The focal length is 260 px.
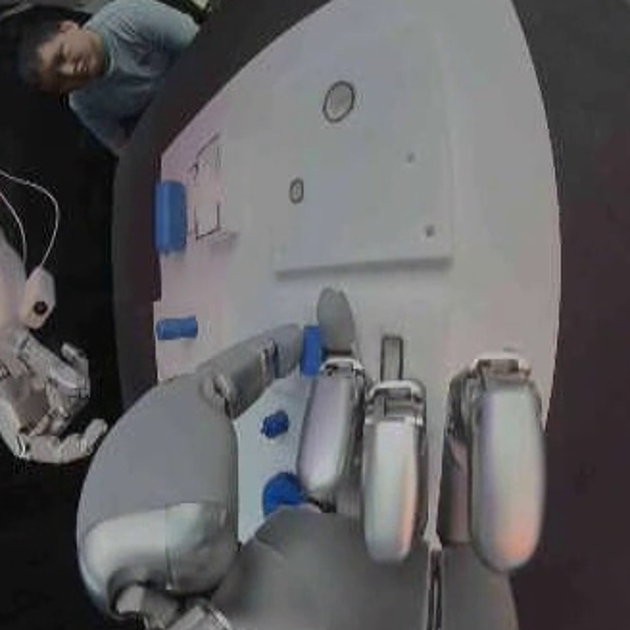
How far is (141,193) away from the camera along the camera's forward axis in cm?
39.8

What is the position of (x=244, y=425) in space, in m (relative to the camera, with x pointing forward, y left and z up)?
(0.229, 0.065, -0.081)

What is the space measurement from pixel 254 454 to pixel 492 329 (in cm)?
20.5

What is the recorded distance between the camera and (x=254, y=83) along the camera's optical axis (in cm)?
20.1

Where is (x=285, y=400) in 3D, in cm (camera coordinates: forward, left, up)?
(19.4, 2.2, -5.2)

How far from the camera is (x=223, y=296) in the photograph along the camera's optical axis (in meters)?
0.228

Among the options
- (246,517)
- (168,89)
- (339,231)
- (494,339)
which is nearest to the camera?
(494,339)

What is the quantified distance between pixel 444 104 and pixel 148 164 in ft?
1.465

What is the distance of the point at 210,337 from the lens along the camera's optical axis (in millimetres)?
242

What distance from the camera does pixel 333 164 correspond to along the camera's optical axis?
5.84 inches

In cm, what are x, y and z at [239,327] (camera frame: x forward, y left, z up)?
(21.5, 6.3, -0.8)

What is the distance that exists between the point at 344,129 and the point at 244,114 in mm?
115

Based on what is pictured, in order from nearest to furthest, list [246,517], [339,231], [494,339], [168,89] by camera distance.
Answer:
1. [494,339]
2. [339,231]
3. [246,517]
4. [168,89]

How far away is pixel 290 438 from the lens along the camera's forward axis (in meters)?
0.193

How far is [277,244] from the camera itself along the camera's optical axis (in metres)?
0.178

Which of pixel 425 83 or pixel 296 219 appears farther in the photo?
pixel 296 219

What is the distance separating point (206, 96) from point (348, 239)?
244 millimetres

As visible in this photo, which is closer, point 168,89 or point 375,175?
point 375,175

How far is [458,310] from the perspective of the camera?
118mm

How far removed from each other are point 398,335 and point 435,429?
0.142 feet

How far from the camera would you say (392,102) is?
126 millimetres

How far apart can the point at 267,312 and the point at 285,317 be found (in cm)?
1.8

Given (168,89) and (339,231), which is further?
(168,89)
